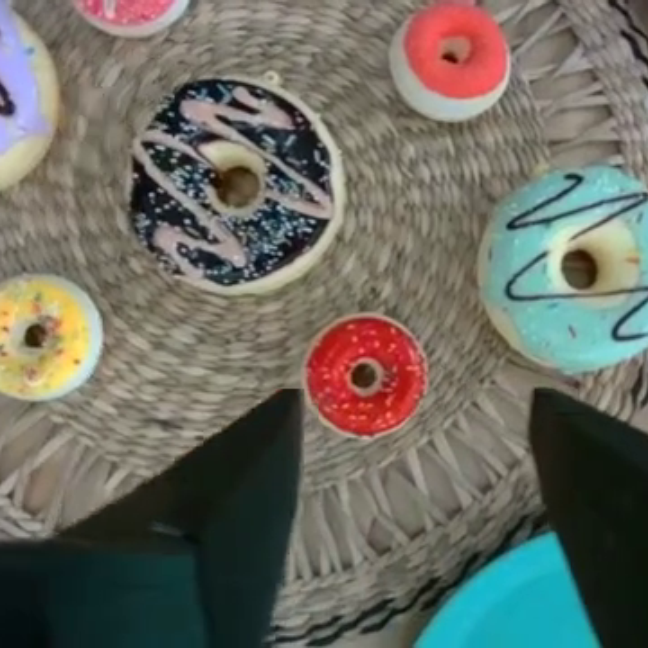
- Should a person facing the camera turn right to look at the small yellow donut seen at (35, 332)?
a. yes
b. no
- a
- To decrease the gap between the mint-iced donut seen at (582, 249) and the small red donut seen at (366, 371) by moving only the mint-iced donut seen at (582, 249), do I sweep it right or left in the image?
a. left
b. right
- a
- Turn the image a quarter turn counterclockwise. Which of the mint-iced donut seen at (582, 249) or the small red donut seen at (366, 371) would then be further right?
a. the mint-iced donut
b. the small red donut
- b
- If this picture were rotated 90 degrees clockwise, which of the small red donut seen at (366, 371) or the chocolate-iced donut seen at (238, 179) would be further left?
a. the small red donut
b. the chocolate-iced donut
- a
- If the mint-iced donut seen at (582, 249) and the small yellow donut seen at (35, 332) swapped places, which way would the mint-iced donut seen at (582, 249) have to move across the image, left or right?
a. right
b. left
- b
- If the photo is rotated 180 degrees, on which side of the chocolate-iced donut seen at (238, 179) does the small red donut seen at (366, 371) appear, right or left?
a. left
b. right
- a
